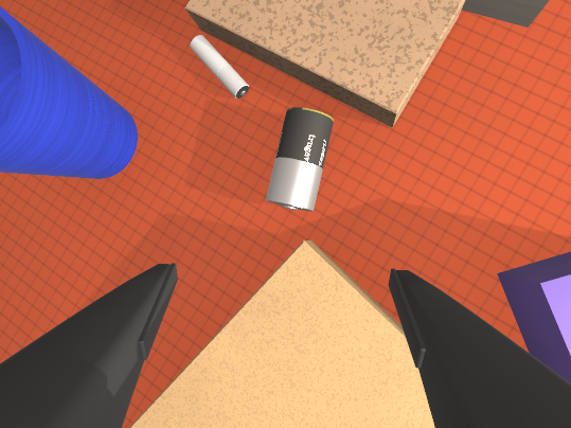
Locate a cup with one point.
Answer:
[42,113]

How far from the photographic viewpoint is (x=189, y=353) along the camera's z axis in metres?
0.229

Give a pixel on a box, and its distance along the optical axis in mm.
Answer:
(295,377), 182 mm

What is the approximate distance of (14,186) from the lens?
10.17 inches

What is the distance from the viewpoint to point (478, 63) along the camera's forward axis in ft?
0.695

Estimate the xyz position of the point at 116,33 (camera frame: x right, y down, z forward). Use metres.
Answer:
(-0.110, -0.117, 0.253)

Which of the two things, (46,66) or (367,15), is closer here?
(46,66)

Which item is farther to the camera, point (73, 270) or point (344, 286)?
point (73, 270)

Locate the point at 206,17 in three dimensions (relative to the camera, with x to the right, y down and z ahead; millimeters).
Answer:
(-44, -108, 215)

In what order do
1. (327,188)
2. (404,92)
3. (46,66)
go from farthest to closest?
(327,188), (404,92), (46,66)

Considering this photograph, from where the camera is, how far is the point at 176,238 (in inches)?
9.28

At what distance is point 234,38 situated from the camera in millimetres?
221

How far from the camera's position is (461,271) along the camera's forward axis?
206 millimetres

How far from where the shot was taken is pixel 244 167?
9.10 inches

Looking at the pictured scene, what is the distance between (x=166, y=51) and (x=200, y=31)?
0.025 meters

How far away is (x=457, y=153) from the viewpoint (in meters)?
0.211

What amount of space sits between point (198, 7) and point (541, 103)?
0.188 meters

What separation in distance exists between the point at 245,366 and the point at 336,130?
5.16 inches

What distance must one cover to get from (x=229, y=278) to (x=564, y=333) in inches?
6.14

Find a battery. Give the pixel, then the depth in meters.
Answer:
(300, 159), 0.199 meters
